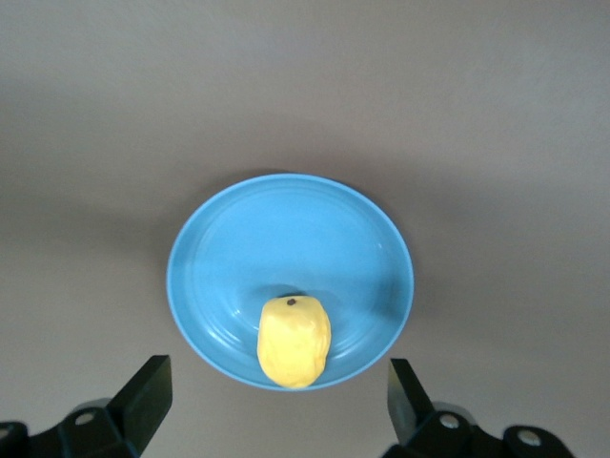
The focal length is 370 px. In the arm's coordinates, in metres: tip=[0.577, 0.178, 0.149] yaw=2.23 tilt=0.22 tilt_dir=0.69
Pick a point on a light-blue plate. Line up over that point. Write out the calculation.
Light-blue plate: pixel (282, 234)
Going straight down, the gripper lands at: (290, 244)
Offset right in the picture ≈ -0.006 m
Offset up in the picture ≈ 0.008 m
Picture right, in the arm's axes = (cos(yaw), sin(yaw)) = (cos(2.23), sin(2.23)) = (-0.612, 0.790)
Picture up, in the arm's axes = (-sin(yaw), cos(yaw)) = (-0.790, -0.612)
Move = offset right × picture right + offset up × picture up = -0.006 × (-0.612, 0.790) + 0.008 × (-0.790, -0.612) = (-0.003, -0.010) m
Goal = tip + move = (0.577, 0.178) + (-0.003, -0.010) = (0.574, 0.168) m
Distance to move = √((-0.003)² + (-0.010)²) = 0.010 m
Already lined up (within 0.02 m)? 0.010 < 0.02, so yes
